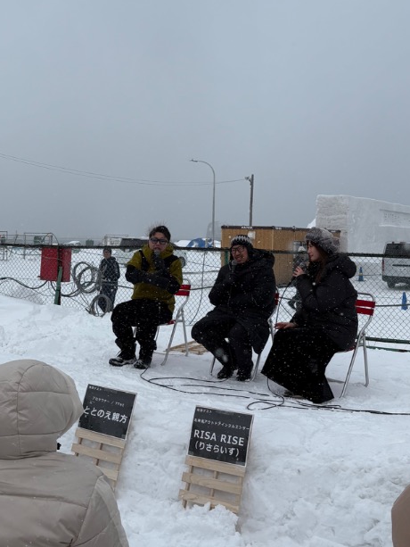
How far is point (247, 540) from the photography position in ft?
13.6

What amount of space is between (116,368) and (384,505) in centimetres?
303

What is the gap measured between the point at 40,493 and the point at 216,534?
8.16ft

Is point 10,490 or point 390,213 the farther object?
point 390,213

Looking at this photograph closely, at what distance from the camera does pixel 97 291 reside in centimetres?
1149

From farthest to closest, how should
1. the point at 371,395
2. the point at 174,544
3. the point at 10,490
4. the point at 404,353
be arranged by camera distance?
the point at 404,353
the point at 371,395
the point at 174,544
the point at 10,490

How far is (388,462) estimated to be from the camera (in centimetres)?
423

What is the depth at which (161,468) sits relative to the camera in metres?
4.69

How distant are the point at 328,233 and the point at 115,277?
20.9 ft

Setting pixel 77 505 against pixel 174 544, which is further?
pixel 174 544

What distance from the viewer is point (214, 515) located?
4.24m

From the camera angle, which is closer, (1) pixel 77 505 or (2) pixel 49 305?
(1) pixel 77 505

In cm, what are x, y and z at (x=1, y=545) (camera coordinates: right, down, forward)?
(-60, 80, 189)

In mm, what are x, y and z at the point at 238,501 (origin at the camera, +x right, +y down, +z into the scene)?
(217, 1500, 4282)

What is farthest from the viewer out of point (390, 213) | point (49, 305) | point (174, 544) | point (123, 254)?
point (390, 213)

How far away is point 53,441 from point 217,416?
8.85ft

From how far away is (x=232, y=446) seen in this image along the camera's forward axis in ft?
14.7

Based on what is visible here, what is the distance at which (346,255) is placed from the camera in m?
6.41

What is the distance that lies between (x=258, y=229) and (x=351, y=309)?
61.3ft

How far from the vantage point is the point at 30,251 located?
556 inches

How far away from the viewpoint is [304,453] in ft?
14.6

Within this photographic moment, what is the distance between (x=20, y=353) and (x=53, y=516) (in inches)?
206

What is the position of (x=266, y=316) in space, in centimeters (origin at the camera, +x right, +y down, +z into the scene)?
(57, 40, 598)
